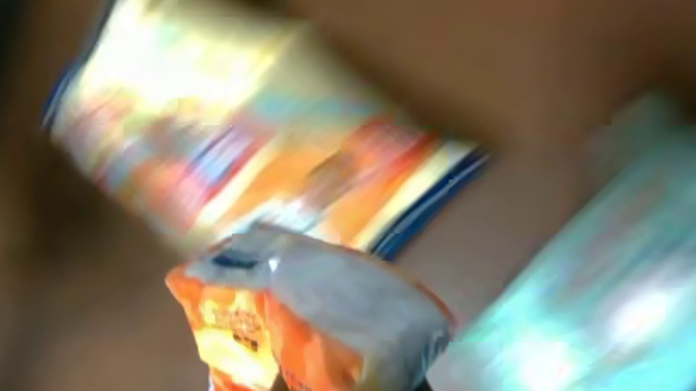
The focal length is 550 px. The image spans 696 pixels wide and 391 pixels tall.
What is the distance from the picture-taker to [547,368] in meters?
0.194

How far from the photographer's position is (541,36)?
236mm

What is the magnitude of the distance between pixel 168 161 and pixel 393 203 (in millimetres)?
108

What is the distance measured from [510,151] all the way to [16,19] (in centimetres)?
39.0

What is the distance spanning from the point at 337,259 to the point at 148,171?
7.20 inches

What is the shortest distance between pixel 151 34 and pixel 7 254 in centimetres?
26.3

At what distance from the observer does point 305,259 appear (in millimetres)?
102

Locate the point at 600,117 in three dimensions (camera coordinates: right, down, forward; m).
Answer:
(0.101, -0.031, 0.223)

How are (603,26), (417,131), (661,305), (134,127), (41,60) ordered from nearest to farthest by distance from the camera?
(661,305)
(603,26)
(417,131)
(134,127)
(41,60)

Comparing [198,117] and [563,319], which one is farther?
[198,117]

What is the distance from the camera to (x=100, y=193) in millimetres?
366

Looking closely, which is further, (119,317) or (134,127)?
(119,317)

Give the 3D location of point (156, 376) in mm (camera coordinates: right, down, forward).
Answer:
(-118, 112, 332)

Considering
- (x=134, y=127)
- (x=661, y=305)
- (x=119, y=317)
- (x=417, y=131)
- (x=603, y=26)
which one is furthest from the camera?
(x=119, y=317)

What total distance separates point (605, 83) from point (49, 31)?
378 millimetres

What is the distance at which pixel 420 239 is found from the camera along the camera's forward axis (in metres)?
0.255

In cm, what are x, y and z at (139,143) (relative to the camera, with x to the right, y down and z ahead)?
(-10.4, -2.6, 27.2)

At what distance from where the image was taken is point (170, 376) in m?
0.327

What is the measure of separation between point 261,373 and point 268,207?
0.126 metres

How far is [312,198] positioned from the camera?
0.227m

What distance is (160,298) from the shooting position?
13.17 inches

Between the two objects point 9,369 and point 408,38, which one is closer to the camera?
point 408,38

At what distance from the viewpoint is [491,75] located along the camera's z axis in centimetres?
24.5
